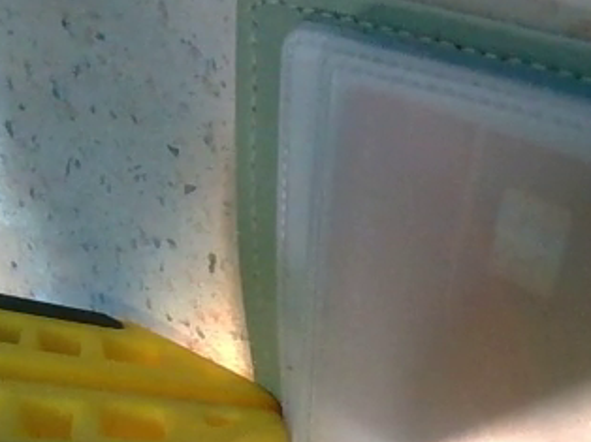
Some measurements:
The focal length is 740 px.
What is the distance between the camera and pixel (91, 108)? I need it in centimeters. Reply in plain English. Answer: It's roughly 15.8 centimeters from the lens.
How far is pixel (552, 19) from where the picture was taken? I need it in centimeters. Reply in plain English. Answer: Around 8.2 centimeters.
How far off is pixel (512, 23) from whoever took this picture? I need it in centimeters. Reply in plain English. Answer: 8.6 centimeters from the camera.
